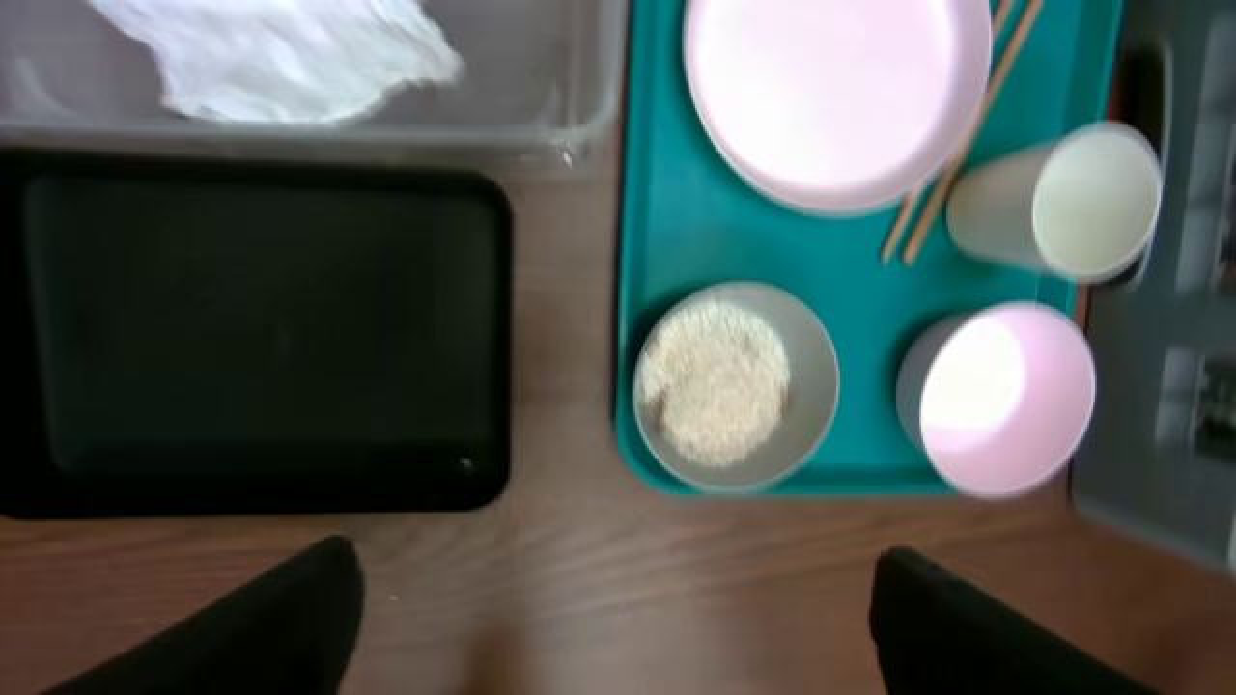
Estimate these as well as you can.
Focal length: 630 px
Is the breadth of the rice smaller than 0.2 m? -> Yes
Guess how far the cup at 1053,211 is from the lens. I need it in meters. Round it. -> The depth is 0.33 m.
